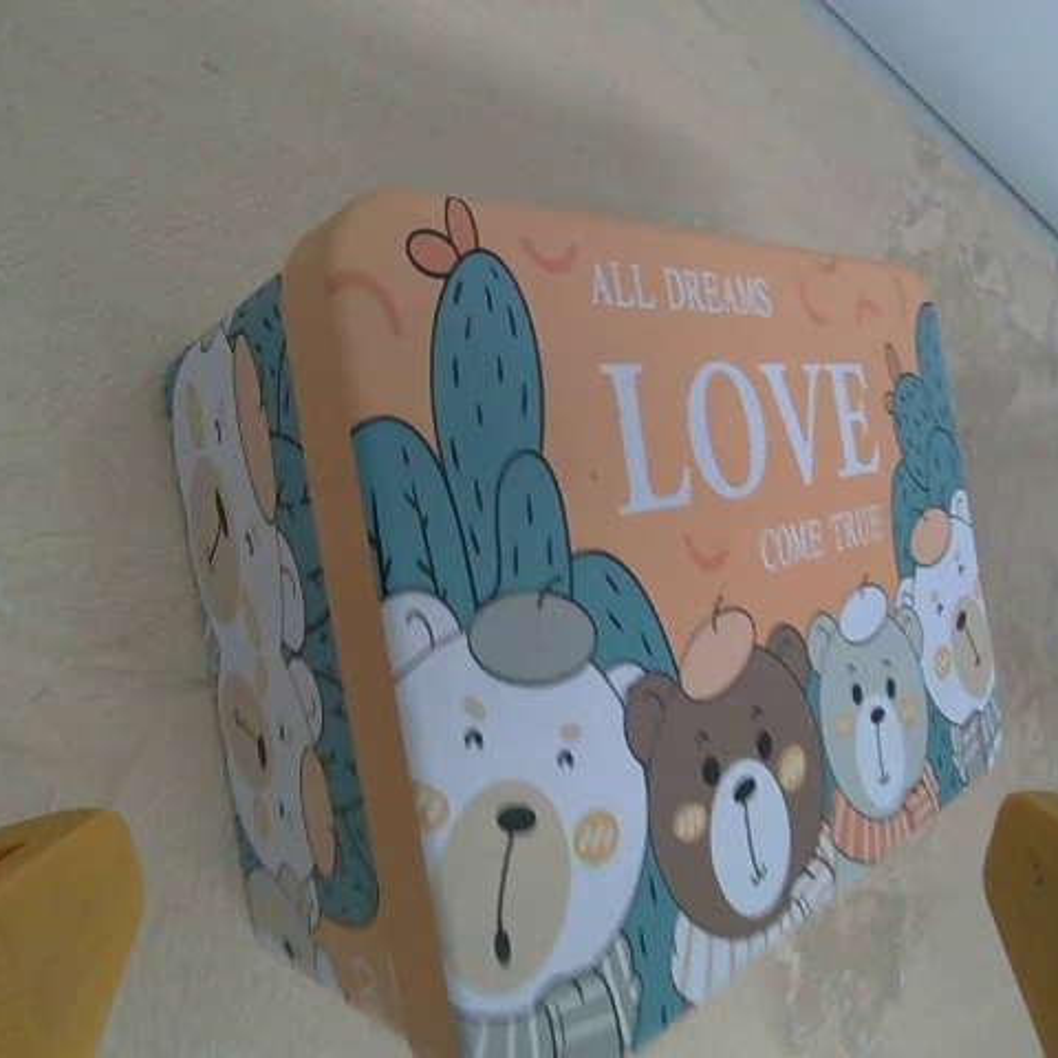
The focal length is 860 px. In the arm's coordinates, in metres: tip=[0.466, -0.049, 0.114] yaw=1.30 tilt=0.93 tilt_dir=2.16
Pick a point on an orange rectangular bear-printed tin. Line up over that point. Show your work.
Orange rectangular bear-printed tin: at (585, 560)
Where the gripper would land: (437, 814)
Offset right in the picture ≈ 0.025 m
Offset up in the picture ≈ 0.035 m
Picture right, in the arm's axes = (cos(yaw), sin(yaw)) = (cos(1.30), sin(1.30)) = (0.267, 0.964)
Picture up, in the arm's axes = (-sin(yaw), cos(yaw)) = (-0.964, 0.267)
Move = offset right * picture right + offset up * picture up = 0.025 * (0.267, 0.964) + 0.035 * (-0.964, 0.267) = (-0.027, 0.033) m
Goal = tip + move = (0.466, -0.049) + (-0.027, 0.033) = (0.439, -0.016) m
Distance to move = sqrt((-0.027)^2 + 0.033^2) = 0.043 m
Lined up to begin with (within 0.02 m)? 0.043 >= 0.02, so no
